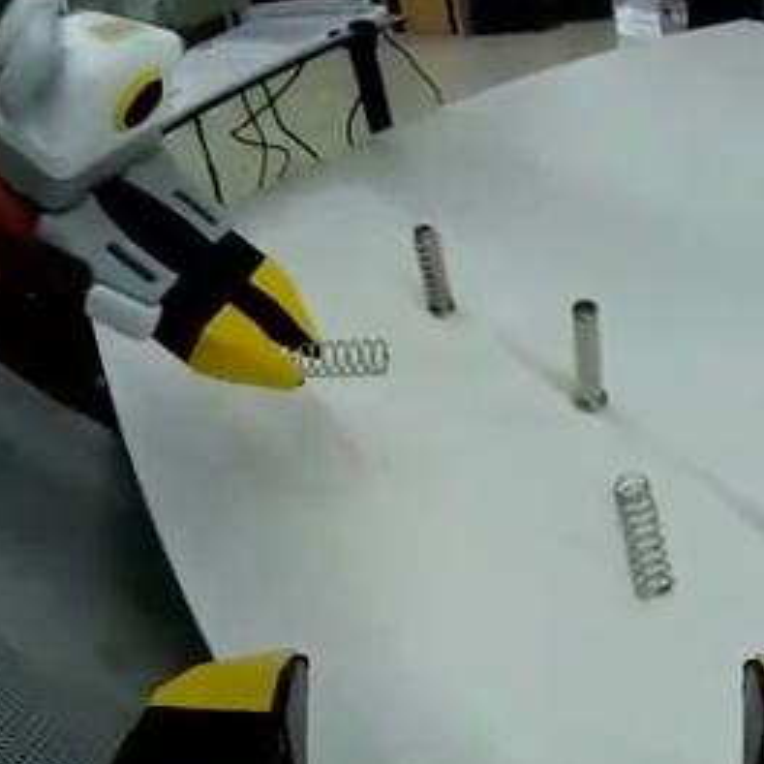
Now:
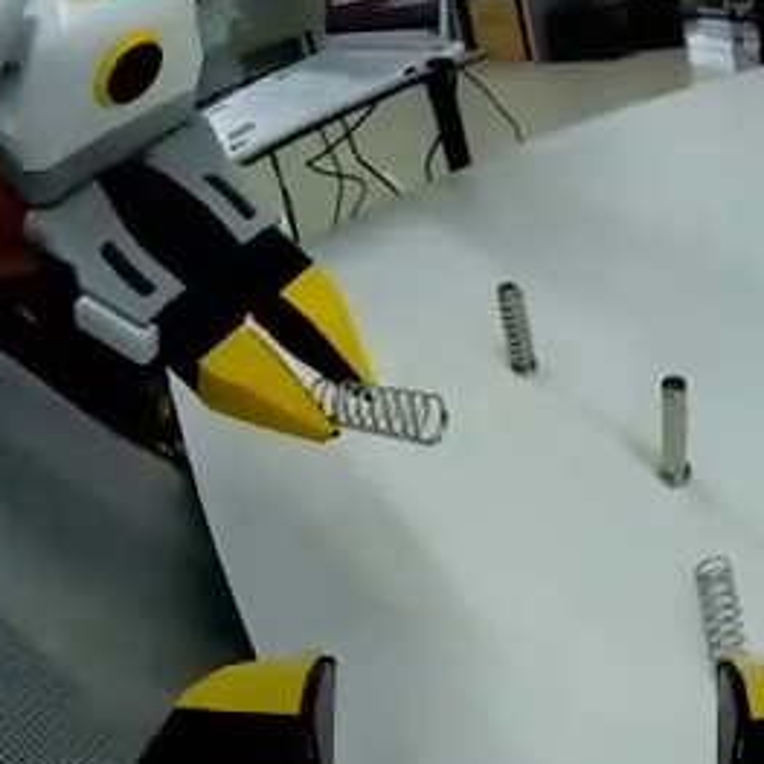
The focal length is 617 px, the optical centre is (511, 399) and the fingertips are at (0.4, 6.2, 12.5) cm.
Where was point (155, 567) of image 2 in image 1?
[85, 521]
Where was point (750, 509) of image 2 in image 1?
[666, 428]
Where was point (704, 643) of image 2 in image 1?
[625, 559]
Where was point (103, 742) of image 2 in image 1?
[38, 695]
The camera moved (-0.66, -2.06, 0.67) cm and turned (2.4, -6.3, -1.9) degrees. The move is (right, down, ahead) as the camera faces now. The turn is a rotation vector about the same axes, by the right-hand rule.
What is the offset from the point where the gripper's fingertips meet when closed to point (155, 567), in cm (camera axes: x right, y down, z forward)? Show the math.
In image 1: (85, 521)
Lens distortion: too large to triangulate
Depth by eye: about 29.7 cm
Right of the camera: about -20.1 cm
Down from the camera: about 9.5 cm
From the fingertips = (right, down, depth) - fingertips = (-20.1, 9.5, 29.7) - (0.4, 6.2, 12.5) = (-20.5, 3.3, 17.2) cm
Between the fingers? no
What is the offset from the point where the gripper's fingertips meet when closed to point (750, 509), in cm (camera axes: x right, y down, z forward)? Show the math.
In image 1: (666, 428)
Lens distortion: too large to triangulate
Depth by eye: about 26.8 cm
Right of the camera: about 11.1 cm
Down from the camera: about 5.1 cm
From the fingertips = (right, down, depth) - fingertips = (11.1, 5.1, 26.8) - (0.4, 6.2, 12.5) = (10.7, -1.1, 14.3) cm
Between the fingers? no
